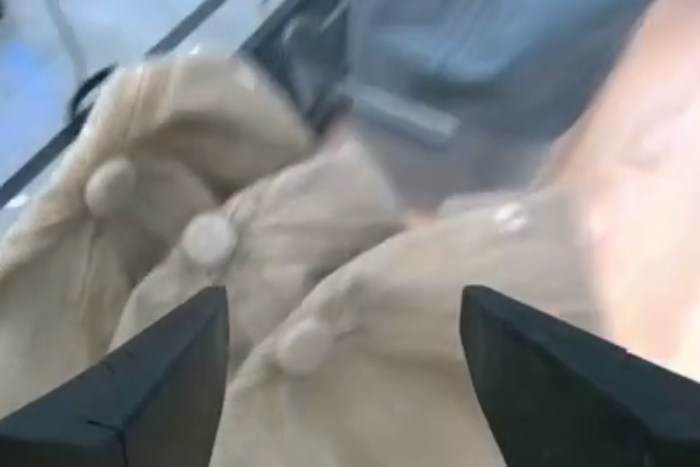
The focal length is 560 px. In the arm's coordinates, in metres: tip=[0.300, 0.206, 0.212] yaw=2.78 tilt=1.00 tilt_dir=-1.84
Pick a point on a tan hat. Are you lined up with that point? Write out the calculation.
Tan hat: at (195, 129)
Where the gripper would land if lowered straight down: (355, 400)
Offset right in the image ≈ -0.040 m
Offset up in the image ≈ 0.069 m
Image right, in the arm's axes = (cos(yaw), sin(yaw)) = (cos(2.78), sin(2.78)) = (-0.935, 0.354)
Image up, in the arm's axes = (-sin(yaw), cos(yaw)) = (-0.354, -0.935)
Move = offset right · image right + offset up · image up = -0.040 · (-0.935, 0.354) + 0.069 · (-0.354, -0.935) = (0.013, -0.079) m
Target = tip + move = (0.300, 0.206) + (0.013, -0.079) = (0.313, 0.127) m
Length of the move = √(0.013² + (-0.079)²) = 0.080 m
Lined up (within 0.02 m)? 0.080 ≥ 0.02, so no
